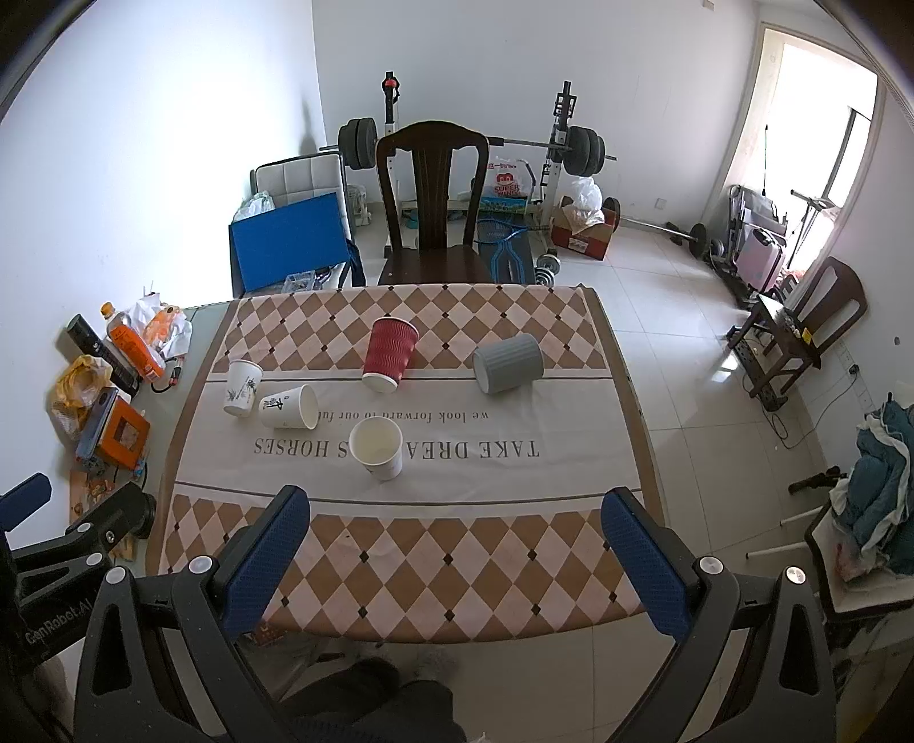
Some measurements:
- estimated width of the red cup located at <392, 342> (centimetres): 7.4
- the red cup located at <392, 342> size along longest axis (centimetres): 13.0
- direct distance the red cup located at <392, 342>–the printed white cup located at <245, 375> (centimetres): 27.8
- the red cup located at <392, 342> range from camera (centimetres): 58.5
